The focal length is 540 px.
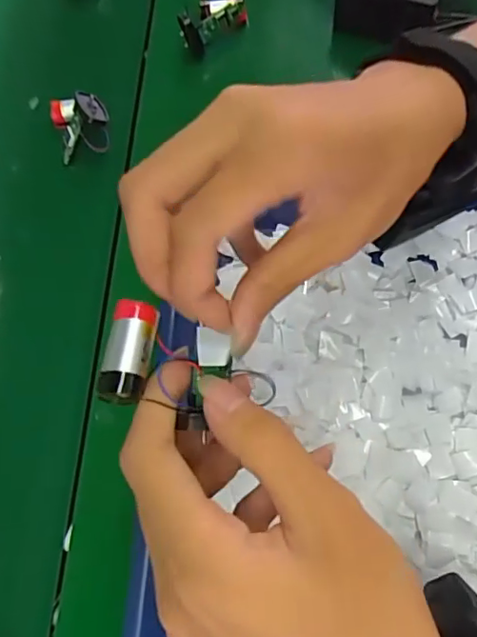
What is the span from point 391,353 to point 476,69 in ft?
0.592

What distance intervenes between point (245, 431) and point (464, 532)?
206 mm

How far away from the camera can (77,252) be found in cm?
44.9

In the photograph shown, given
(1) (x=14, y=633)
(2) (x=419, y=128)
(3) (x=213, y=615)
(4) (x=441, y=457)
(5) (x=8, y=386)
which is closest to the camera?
(3) (x=213, y=615)

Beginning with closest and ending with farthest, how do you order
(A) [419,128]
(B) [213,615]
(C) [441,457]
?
1. (B) [213,615]
2. (A) [419,128]
3. (C) [441,457]

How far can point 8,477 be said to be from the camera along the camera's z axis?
446 mm

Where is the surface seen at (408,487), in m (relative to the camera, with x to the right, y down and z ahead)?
(0.105, 0.103, 0.321)

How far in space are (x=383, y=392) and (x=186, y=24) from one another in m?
0.310

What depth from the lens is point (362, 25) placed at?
41.4 cm

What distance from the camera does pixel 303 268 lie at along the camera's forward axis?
0.671 feet

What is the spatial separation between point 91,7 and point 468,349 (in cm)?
45.1

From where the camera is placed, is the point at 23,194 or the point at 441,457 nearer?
the point at 441,457

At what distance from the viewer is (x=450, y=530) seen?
311 mm

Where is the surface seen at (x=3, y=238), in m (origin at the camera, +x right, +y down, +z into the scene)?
(-0.177, -0.061, 0.428)

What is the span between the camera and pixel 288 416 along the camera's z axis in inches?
13.54

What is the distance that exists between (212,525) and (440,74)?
193 mm

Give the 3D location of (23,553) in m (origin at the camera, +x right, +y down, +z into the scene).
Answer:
(-0.162, 0.179, 0.434)

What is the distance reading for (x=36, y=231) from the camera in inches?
17.06

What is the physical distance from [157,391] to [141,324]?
25 millimetres

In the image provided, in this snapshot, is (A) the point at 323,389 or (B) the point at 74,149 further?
(B) the point at 74,149

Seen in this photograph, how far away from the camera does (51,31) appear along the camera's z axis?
0.511 m

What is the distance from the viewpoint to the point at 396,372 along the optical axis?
0.340 metres

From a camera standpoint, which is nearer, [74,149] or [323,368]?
[323,368]
